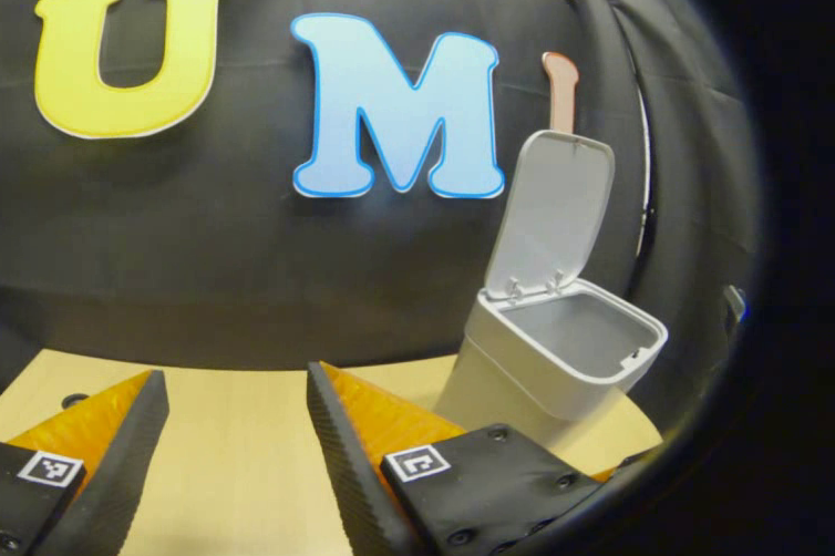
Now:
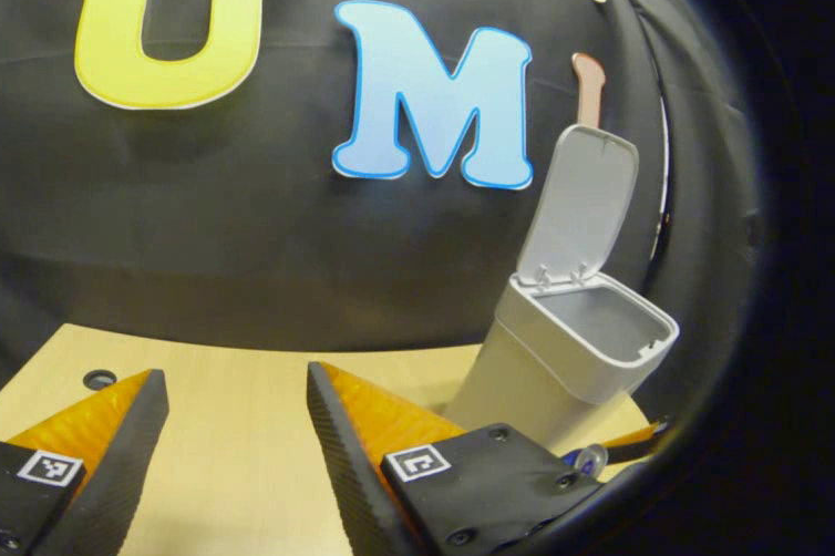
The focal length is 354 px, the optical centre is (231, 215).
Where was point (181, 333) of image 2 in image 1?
[155, 357]
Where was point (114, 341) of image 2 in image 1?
[91, 365]
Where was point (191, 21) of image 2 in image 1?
[147, 45]
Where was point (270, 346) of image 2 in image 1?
[245, 366]
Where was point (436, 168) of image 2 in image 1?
[402, 183]
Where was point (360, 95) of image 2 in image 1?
[319, 113]
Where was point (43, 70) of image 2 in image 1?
[6, 100]
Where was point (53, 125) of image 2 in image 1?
[18, 155]
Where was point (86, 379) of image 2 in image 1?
[65, 402]
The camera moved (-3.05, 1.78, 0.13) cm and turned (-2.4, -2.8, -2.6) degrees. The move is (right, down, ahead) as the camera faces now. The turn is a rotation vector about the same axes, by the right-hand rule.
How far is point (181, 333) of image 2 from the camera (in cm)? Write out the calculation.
Same point in image 1: (155, 357)
Lens distortion: too large to triangulate
Estimated depth ≈ 61.7 cm
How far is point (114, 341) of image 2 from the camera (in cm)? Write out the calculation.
Same point in image 1: (91, 365)
Lens distortion: too large to triangulate
Estimated depth ≈ 65.0 cm
